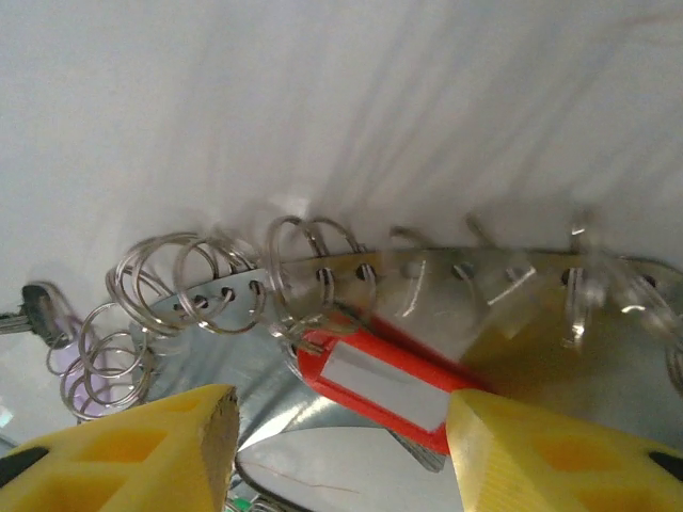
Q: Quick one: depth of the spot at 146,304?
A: 5 inches.
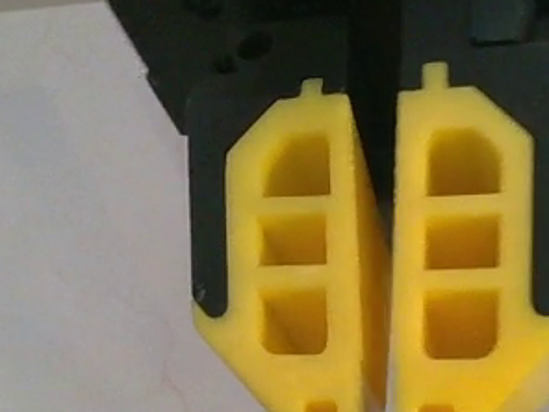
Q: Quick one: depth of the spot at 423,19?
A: 4 inches.
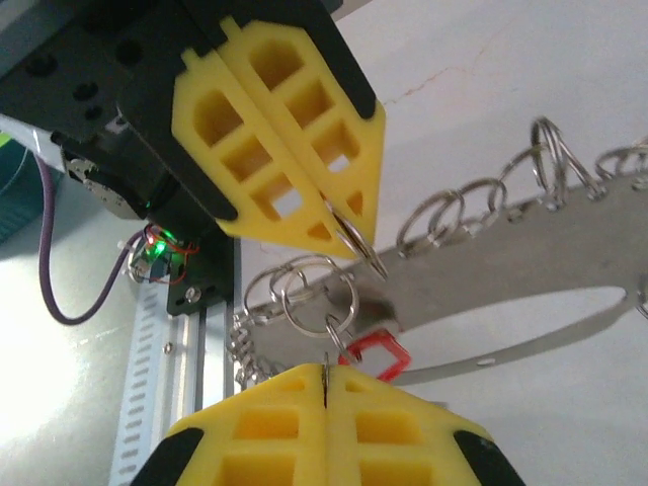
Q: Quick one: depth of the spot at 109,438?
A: 13 inches.
